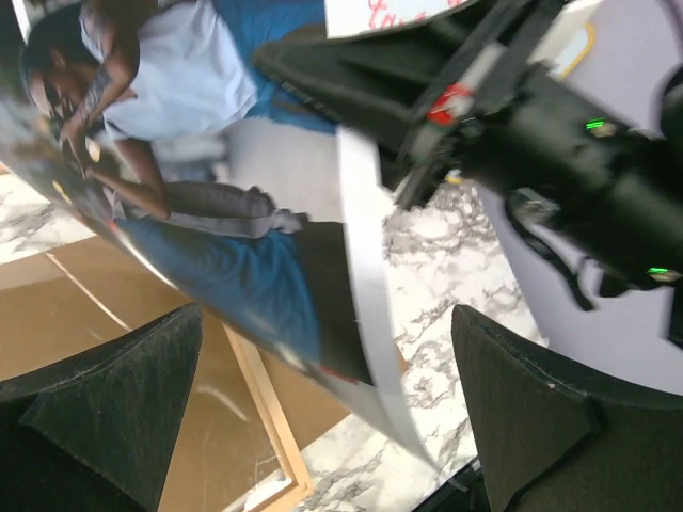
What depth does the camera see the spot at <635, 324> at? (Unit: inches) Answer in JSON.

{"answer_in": 24.6}

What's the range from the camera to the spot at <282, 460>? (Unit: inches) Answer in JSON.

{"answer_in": 17.6}

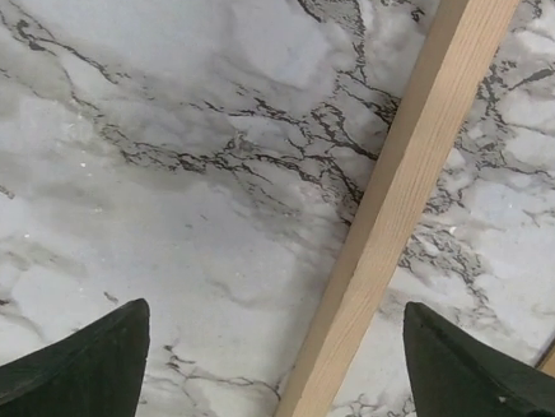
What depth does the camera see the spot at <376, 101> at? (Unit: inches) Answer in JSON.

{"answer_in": 6.7}

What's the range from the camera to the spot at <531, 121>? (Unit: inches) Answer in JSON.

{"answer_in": 7.0}

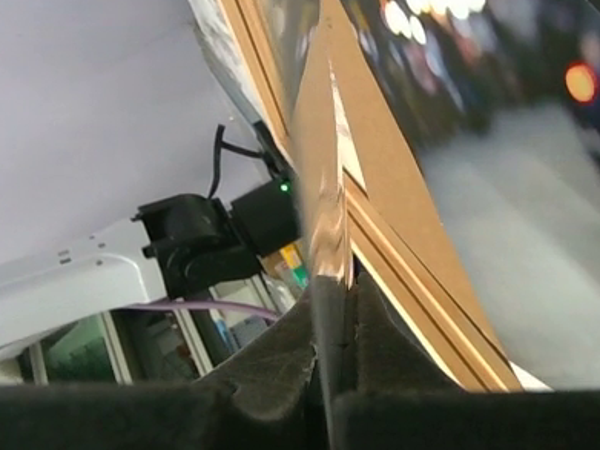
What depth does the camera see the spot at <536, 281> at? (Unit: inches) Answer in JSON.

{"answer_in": 7.0}

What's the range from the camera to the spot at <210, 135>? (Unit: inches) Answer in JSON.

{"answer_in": 33.8}

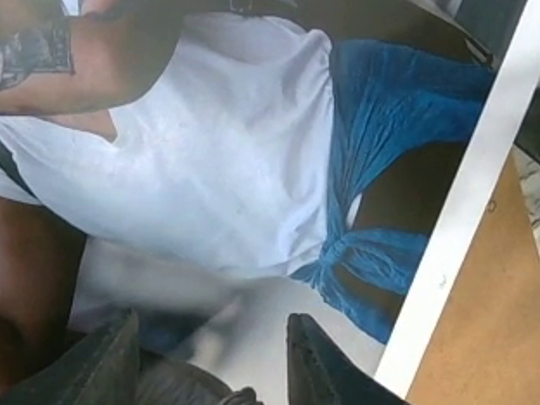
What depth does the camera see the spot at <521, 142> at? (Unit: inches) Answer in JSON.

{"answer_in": 8.0}

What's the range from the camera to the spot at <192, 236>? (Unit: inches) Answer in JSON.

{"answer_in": 5.8}

